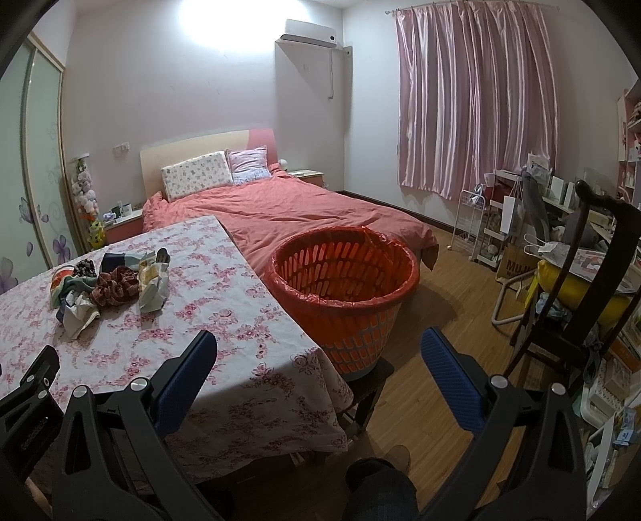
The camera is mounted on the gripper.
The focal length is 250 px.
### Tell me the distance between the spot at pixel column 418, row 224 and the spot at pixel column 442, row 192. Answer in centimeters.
roughly 129 centimetres

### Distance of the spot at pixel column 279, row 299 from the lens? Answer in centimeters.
The camera is 37 centimetres from the spot at pixel column 279, row 299.

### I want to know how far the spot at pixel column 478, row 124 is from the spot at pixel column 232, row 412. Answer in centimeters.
Roughly 251 centimetres in a straight line.

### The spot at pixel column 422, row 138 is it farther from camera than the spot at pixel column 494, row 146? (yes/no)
yes

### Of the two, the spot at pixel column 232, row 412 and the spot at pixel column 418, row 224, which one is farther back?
The spot at pixel column 418, row 224 is more distant.

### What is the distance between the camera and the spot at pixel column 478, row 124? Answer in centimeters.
Close to 165 centimetres.

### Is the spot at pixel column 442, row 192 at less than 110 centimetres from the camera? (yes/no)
no

